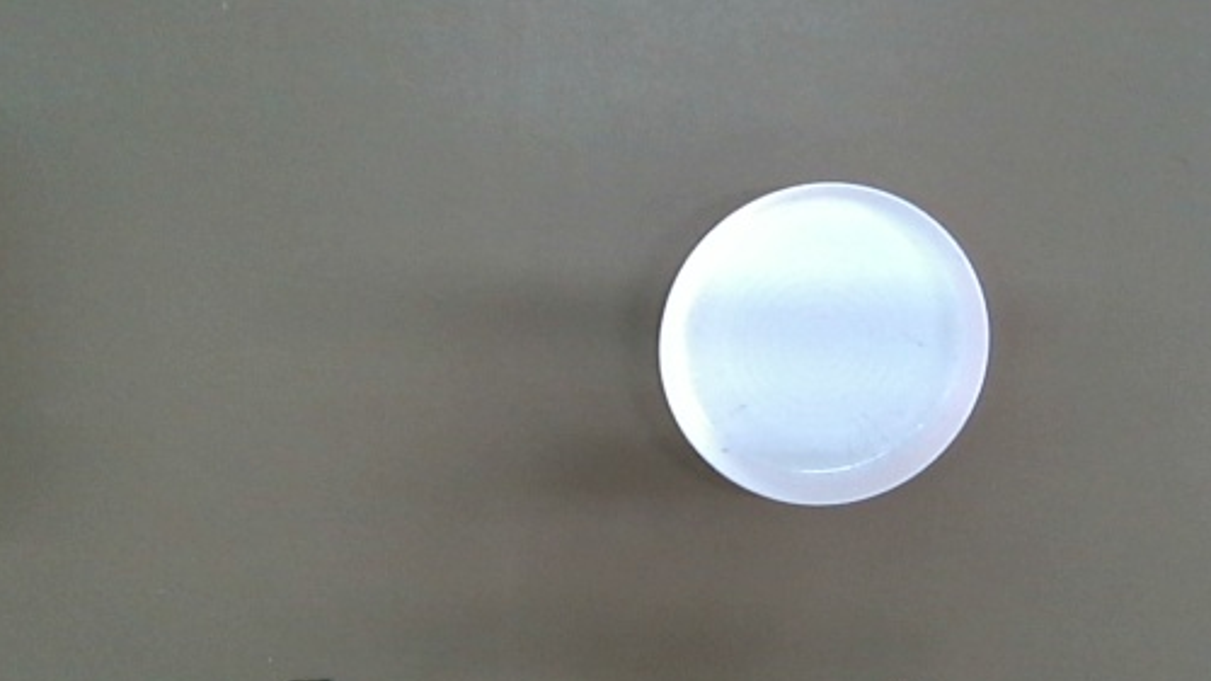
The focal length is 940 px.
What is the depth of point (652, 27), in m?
0.502
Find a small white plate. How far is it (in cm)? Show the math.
Location: (824, 330)
Edge pixels: (659, 344), (986, 344)
Size in the image = 986 - 659 = 327 px
Actual size ≈ 18.4 cm
Distance from the camera = focal length · actual size / size in the image = 940 · 18.4 / 327 = 52.9 cm
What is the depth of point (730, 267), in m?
0.527
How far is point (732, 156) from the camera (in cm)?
51.9
